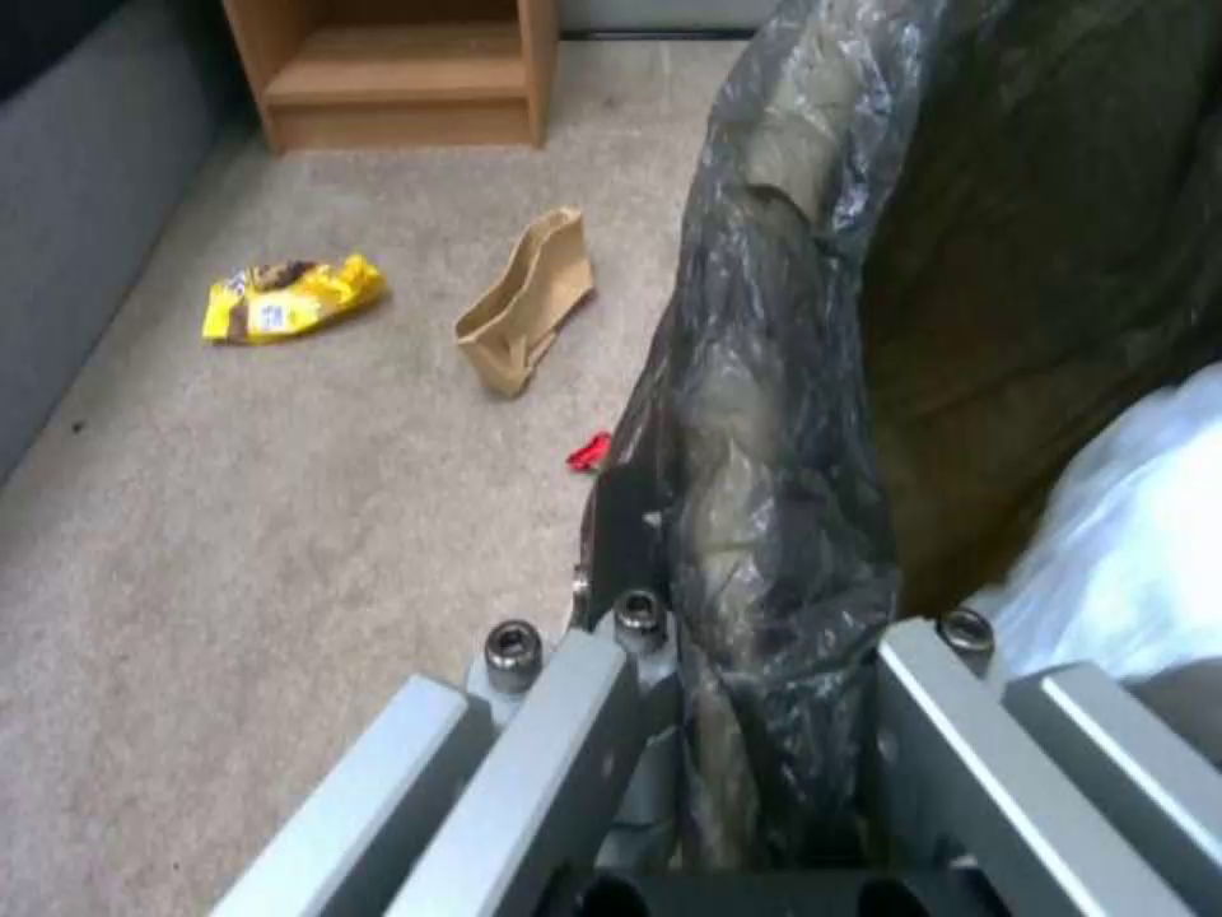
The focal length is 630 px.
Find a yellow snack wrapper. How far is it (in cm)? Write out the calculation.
Pixel: (265, 303)
Edge pixels: (207, 313), (385, 285)
Size in the image = sqrt((385 - 207)^2 + (313 - 285)^2) = 180 px
True size ≈ 18.8 cm
Distance = focal length * true size / size in the image = 630 * 18.8 / 180 = 65.8 cm
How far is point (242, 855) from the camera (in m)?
0.392
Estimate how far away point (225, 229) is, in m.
0.792
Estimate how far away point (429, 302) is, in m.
0.701
